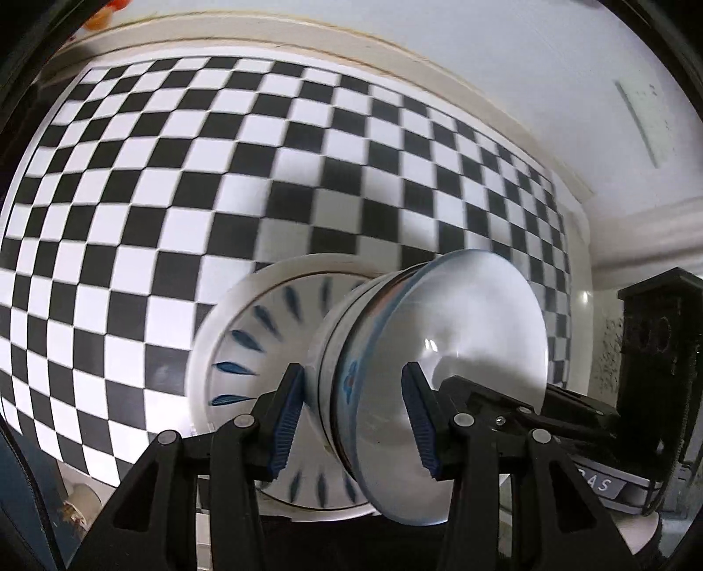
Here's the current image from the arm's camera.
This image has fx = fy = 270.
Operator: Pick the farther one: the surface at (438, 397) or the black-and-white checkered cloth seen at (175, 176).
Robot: the black-and-white checkered cloth seen at (175, 176)
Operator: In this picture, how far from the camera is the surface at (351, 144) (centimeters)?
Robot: 26.7 centimeters
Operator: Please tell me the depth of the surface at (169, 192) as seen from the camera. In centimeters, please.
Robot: 20.3 centimeters
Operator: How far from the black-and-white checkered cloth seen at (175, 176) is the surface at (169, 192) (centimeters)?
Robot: 1.9 centimeters
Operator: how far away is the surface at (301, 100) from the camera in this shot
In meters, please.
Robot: 0.251 meters
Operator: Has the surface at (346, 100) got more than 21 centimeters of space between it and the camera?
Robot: yes
